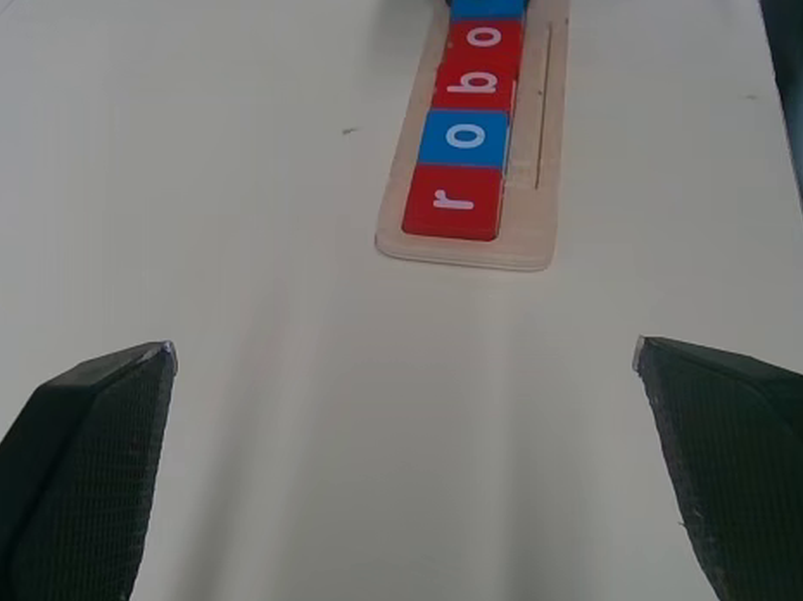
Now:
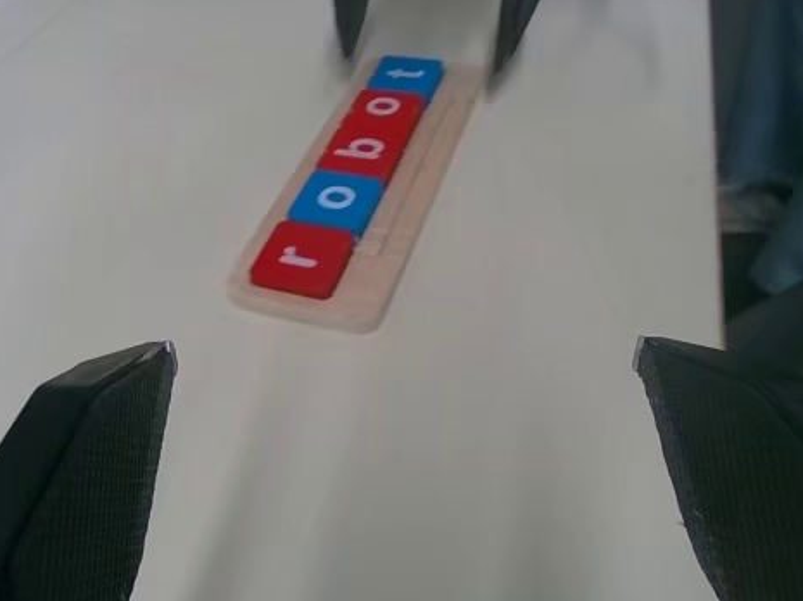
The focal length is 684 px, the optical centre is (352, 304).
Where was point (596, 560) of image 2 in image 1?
hidden
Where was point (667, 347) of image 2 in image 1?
on the gripper
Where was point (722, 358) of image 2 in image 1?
on the gripper
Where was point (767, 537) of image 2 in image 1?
on the gripper
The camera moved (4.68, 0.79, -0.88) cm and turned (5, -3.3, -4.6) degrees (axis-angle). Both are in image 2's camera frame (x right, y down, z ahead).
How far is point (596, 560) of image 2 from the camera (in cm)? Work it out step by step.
Match in image 1: hidden, so can't triangulate
Depth by eye ~ 17.3 cm
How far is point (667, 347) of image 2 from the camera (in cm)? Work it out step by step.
Match in image 1: it moves with the camera, so can't triangulate
Depth by eye ~ 9.7 cm
